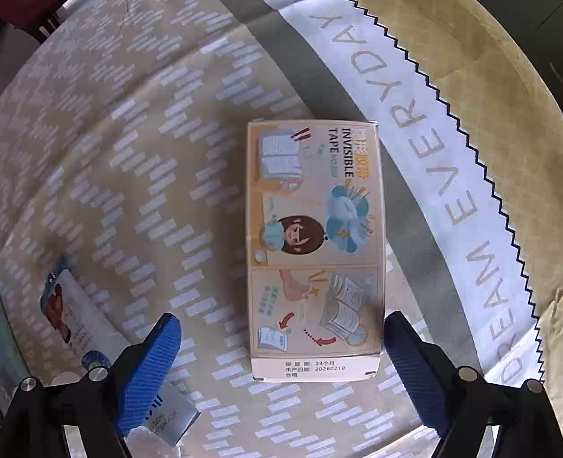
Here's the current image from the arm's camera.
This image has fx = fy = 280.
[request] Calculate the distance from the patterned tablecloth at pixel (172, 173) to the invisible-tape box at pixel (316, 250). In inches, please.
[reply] approx 2.9 in
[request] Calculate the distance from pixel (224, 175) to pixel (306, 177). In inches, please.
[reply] approx 1.5 in
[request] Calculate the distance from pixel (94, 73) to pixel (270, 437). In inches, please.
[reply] approx 9.4 in
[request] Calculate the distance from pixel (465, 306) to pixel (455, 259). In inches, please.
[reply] approx 0.9 in
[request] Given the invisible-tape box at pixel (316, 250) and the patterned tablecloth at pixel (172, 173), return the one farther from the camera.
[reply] The patterned tablecloth, by depth.
